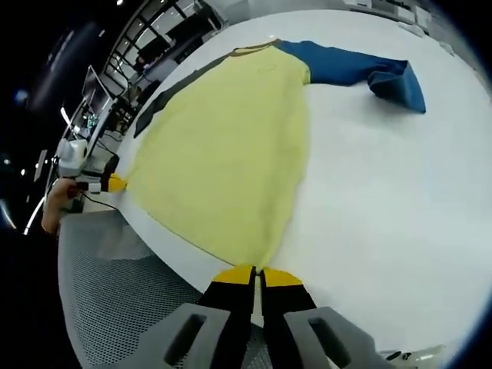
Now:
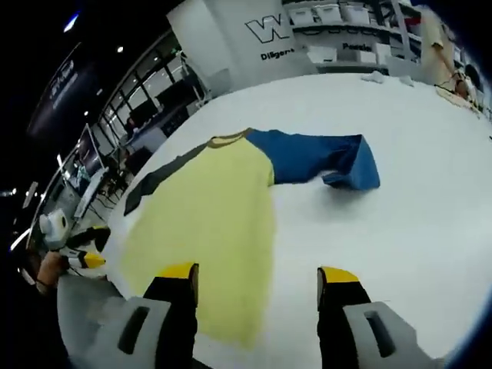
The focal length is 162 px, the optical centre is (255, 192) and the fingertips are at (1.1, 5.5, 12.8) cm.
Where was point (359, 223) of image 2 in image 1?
[406, 138]
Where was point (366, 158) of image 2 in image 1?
[413, 80]
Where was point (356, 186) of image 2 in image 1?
[405, 98]
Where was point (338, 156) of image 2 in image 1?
[383, 68]
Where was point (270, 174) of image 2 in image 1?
[304, 73]
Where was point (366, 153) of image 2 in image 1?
[413, 76]
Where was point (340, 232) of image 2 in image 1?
[386, 143]
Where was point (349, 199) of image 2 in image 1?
[395, 113]
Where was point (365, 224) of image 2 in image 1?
[413, 140]
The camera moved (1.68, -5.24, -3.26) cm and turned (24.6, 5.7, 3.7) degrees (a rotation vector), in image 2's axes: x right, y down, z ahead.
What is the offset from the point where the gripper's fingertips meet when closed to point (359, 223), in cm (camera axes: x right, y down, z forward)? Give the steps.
Match in image 1: (406, 138)
Lens distortion: too large to triangulate
Estimated depth ≈ 17.3 cm
Right of the camera ≈ 13.3 cm
Down from the camera ≈ 4.0 cm
Offset = (right, down, depth) - fingertips = (13.3, 4.0, 17.3) - (1.1, 5.5, 12.8) = (12.2, -1.5, 4.5) cm
Would closing now pinch that exact spot? no
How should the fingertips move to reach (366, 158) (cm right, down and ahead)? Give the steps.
Match in image 1: (413, 80)
Lens distortion: too large to triangulate
Estimated depth ≈ 19.8 cm
Right of the camera ≈ 16.6 cm
Down from the camera ≈ -5.0 cm
Offset = (right, down, depth) - fingertips = (16.6, -5.0, 19.8) - (1.1, 5.5, 12.8) = (15.5, -10.5, 7.0) cm
Would closing now pinch that exact spot? no
